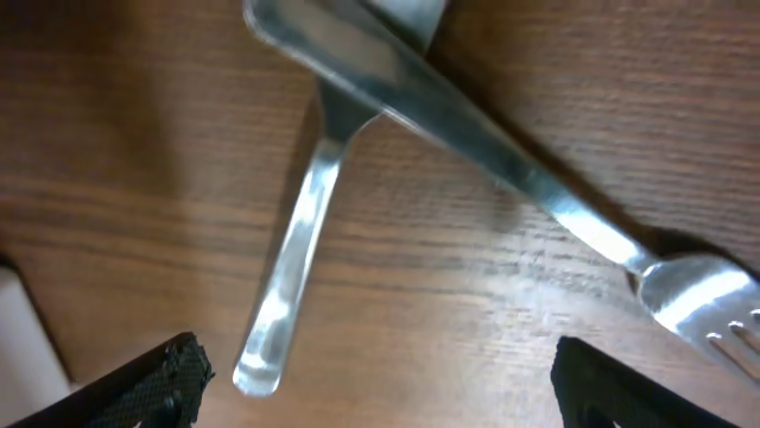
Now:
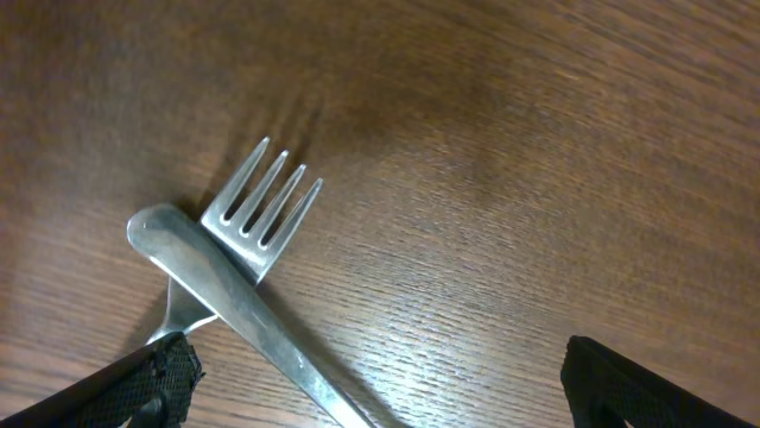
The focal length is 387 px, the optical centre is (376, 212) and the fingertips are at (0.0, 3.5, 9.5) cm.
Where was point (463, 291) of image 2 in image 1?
out of view
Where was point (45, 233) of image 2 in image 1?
[167, 59]
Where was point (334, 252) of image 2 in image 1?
out of view
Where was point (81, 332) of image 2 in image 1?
[241, 173]
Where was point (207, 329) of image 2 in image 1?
[371, 141]
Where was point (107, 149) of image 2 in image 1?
out of view
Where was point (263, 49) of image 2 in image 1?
out of view
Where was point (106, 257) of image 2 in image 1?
[237, 72]
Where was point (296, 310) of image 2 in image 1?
[484, 87]
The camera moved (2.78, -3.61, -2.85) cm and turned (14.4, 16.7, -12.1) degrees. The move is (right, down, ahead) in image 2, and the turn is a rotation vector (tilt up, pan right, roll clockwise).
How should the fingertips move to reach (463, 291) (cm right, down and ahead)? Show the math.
In image 1: out of view, so can't triangulate
Depth by eye ≈ 13.5 cm
Right of the camera = (x − centre x) × depth / focal length = (463 − 376) × 13.5 / 387 = 3.0 cm
Down from the camera = (y − centre y) × depth / focal length = (291 − 212) × 13.5 / 387 = 2.8 cm
Offset = (right, down, depth) − fingertips = (3.0, 2.8, 13.5) − (0.0, 3.5, 9.5) = (3.0, -0.7, 4.0) cm
Between the fingers? no
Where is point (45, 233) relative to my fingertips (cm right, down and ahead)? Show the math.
In image 1: (167, 59)
Lens distortion: small
With the camera's turn undone = (167, 59) rotated by (-14.4, -16.7, 12.1) degrees = (54, 86)
Shift in y = 86 − 233 = -147 px
Pixels from centre = 86 − 212 = -126 px
Depth = (focal length × move down − pixels from centre × move ahead) / shift = (387 × (-3.61) − (-126) × (-2.85)) / (-147) = (-1397.07 − 359.1) / (-147) = -1756.17 / (-147) = 11.9 cm
Right of the camera = (x − centre x) × depth / focal length = (45 − 376) × 11.9 / 387 = -10.2 cm
Down from the camera = (y − centre y) × depth / focal length = (233 − 212) × 11.9 / 387 = 0.6 cm
Offset = (right, down, depth) − fingertips = (-10.2, 0.6, 11.9) − (0.0, 3.5, 9.5) = (-10.2, -2.9, 2.4) cm
Between the fingers? no
